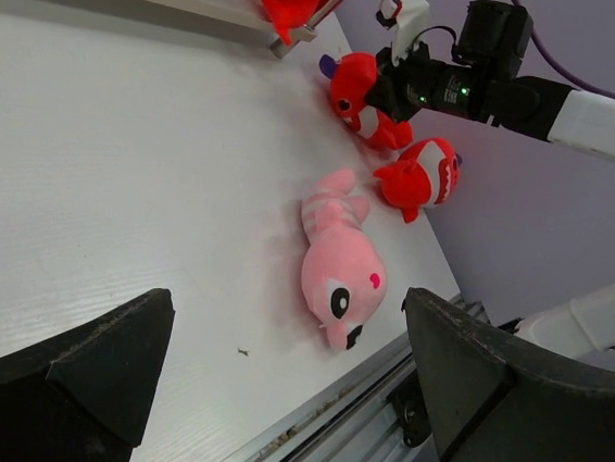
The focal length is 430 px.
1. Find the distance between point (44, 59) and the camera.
0.35 m or so.
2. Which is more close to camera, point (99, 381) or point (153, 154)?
Point (99, 381) is nearer the lens.
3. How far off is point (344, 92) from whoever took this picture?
Around 0.66 m.
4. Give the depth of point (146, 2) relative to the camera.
The depth is 0.47 m.
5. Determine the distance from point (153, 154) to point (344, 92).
Roughly 0.36 m in a straight line.
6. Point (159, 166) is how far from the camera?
0.40 m from the camera.
